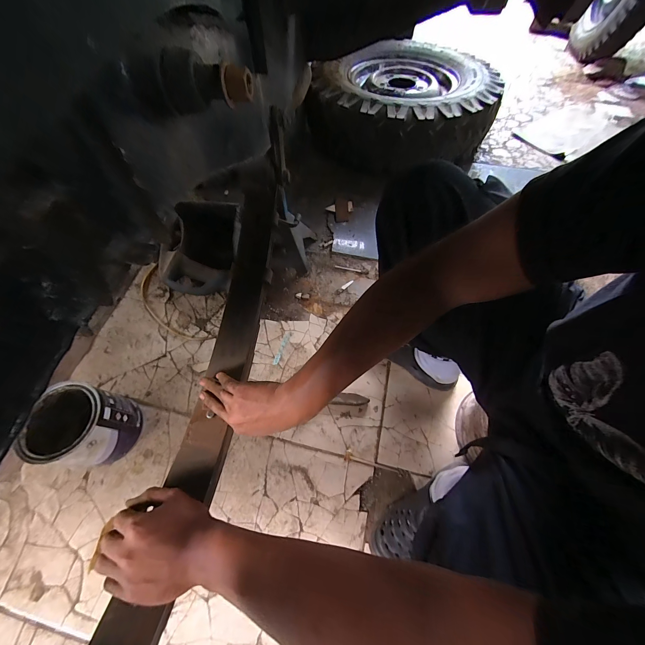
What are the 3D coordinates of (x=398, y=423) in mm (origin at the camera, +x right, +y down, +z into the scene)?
(178, 236, 647)

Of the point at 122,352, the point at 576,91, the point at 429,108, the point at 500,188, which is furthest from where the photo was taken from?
the point at 576,91

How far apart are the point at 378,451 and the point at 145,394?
0.576 metres

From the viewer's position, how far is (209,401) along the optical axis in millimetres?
435

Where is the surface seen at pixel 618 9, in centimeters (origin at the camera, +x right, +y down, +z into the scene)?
(99.4, -105.3, 93.0)

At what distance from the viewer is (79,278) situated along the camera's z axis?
16.9cm

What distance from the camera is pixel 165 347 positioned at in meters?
0.735

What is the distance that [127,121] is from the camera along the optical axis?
0.199 m

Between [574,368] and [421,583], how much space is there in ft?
0.723

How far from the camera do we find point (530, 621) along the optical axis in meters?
0.155

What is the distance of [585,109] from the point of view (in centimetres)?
104.8

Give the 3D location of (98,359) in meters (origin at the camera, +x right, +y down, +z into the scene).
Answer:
(-0.588, 0.098, 0.724)

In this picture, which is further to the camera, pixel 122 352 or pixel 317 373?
pixel 122 352

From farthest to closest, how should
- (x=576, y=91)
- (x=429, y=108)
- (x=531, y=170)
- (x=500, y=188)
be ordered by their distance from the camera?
(x=576, y=91)
(x=531, y=170)
(x=429, y=108)
(x=500, y=188)

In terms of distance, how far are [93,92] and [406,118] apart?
3.049ft

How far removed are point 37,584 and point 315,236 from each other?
1.008m

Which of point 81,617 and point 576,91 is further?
point 576,91

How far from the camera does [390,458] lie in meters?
0.619

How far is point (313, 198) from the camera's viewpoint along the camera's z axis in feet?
3.214

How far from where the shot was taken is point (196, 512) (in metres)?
0.339

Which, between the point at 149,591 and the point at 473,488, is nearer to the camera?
the point at 149,591

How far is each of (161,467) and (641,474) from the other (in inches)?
29.17

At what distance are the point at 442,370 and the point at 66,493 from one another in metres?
0.845
